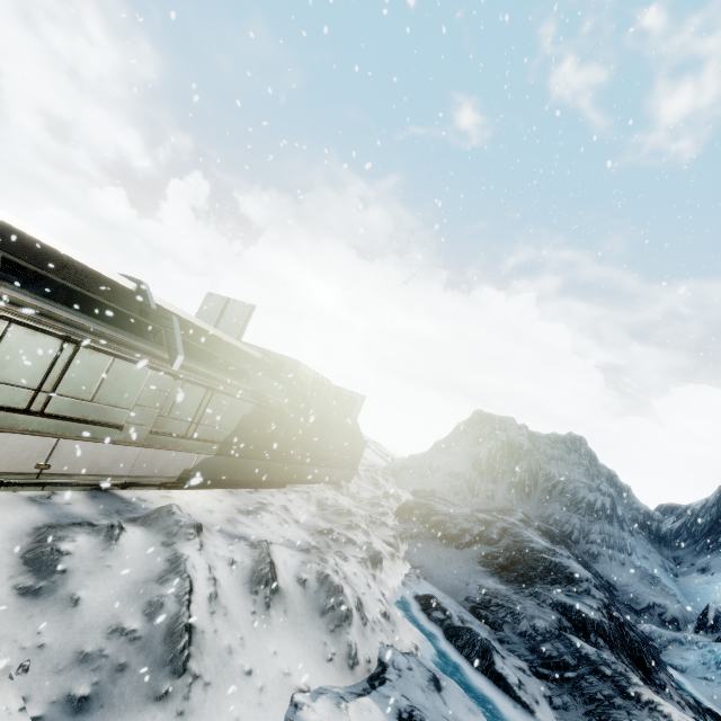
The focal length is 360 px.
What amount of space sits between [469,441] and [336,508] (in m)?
27.0

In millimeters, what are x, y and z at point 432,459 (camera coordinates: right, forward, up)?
(7578, 38188, -10442)

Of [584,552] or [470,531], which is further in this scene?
[584,552]

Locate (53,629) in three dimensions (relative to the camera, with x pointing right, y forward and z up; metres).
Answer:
(-3.91, 4.59, -3.42)

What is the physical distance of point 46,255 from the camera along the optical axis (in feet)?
26.2

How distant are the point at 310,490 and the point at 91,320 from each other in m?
11.6

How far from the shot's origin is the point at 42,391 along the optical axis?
252 inches

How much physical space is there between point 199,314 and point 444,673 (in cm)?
1818

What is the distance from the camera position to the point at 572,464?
3491 cm

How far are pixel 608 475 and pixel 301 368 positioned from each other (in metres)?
36.5

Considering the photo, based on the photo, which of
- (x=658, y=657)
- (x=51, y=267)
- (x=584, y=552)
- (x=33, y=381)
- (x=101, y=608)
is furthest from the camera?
(x=584, y=552)

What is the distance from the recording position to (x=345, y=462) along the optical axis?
63.6 feet

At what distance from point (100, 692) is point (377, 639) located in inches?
215

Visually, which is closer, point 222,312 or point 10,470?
point 10,470

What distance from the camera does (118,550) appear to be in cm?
592

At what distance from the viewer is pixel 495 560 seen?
15.9m

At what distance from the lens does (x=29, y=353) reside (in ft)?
20.0

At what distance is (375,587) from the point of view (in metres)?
9.68

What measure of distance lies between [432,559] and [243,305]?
14.8 m

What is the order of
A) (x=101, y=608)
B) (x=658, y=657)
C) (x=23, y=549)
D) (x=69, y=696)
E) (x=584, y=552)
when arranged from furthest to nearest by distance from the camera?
(x=584, y=552), (x=658, y=657), (x=23, y=549), (x=101, y=608), (x=69, y=696)

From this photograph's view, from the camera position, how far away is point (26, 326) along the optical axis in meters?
5.96

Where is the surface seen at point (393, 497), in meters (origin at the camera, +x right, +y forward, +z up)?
(2.08, 22.53, -8.55)

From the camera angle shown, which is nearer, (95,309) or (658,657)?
(95,309)
